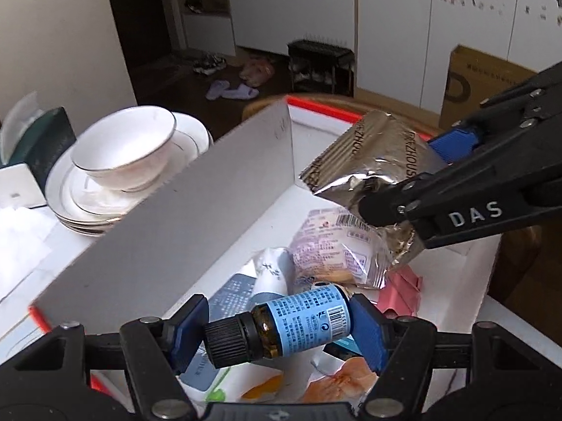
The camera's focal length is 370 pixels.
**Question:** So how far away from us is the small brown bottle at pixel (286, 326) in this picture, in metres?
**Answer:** Its depth is about 0.134 metres.

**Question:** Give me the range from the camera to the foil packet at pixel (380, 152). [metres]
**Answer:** Roughly 0.199 metres from the viewpoint.

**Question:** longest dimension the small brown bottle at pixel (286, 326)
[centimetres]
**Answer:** It's 5.7 centimetres long.

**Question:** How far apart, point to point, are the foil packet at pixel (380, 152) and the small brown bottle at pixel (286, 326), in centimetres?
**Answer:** They're about 11.5 centimetres apart.

